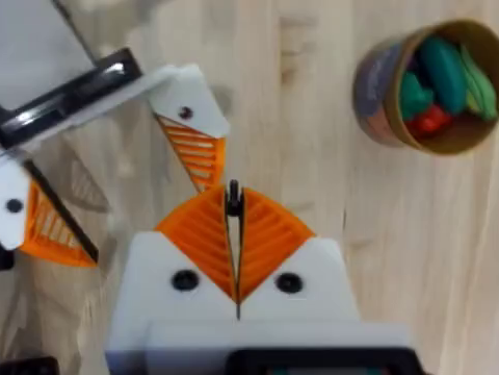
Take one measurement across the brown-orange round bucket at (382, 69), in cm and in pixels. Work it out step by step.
Real span ≈ 14.1 cm
Opposite edges: (418, 30), (449, 153)
Span in pixels = √((449 - 418)² + (153 - 30)²) = 127 px
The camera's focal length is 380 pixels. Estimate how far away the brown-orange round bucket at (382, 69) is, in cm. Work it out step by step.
Depth = focal length · real span / span in pixels = 380 · 14.1 / 127 = 42.2 cm
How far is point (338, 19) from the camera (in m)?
0.450
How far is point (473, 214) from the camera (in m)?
0.559
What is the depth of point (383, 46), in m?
0.470
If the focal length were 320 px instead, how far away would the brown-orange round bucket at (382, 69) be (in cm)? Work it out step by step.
Depth = focal length · real span / span in pixels = 320 · 14.1 / 127 = 35.5 cm
